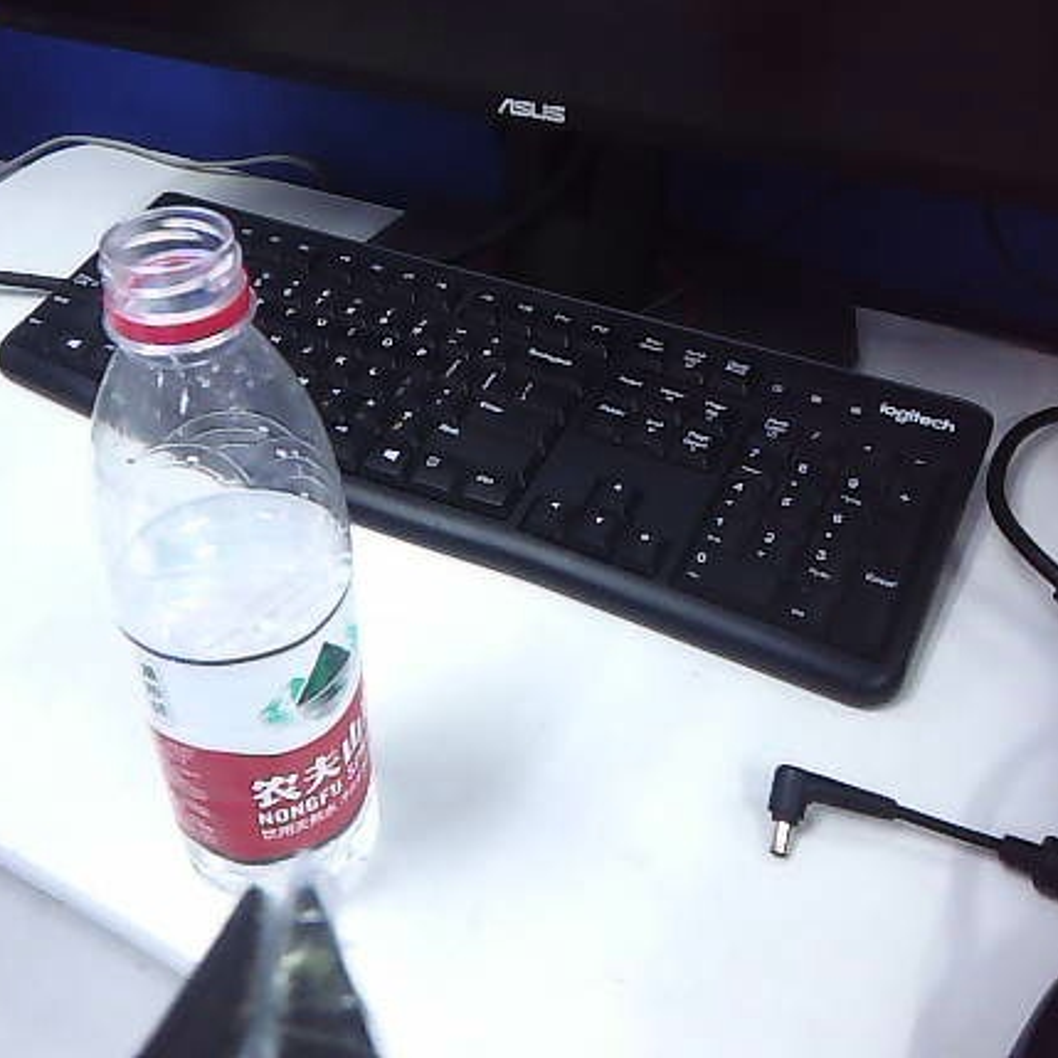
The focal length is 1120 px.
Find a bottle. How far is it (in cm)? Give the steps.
Position in the image: (233, 615)
Edge pixels: (104, 563), (348, 528)
Span in the image = sqrt((348 - 104)**2 + (563 - 528)**2) = 246 px
True span ~ 5.9 cm
Depth = focal length * true span / span in the image = 1120 * 5.9 / 246 = 26.9 cm
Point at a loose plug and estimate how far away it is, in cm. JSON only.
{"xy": [785, 807], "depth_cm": 36.0}
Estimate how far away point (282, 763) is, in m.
0.303
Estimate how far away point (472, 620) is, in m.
0.440
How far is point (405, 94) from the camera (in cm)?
48.6
